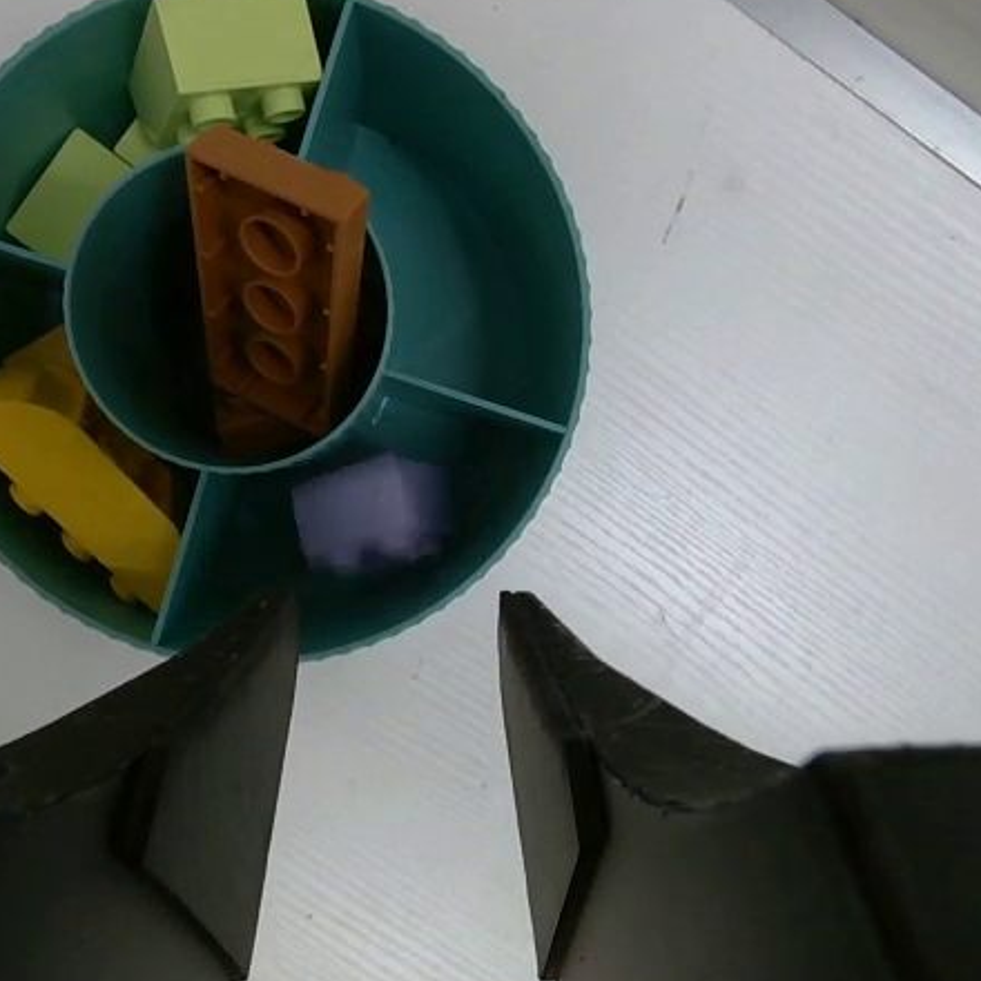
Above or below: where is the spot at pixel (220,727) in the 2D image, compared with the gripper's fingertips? Below.
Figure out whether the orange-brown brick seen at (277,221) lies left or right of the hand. Left.
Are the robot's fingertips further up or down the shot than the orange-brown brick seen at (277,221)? Down.
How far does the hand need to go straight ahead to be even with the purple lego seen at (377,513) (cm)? 5.8 centimetres.
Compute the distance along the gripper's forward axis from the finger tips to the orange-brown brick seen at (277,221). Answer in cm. 5.5 centimetres.
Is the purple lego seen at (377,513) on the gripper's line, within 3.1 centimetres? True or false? False.
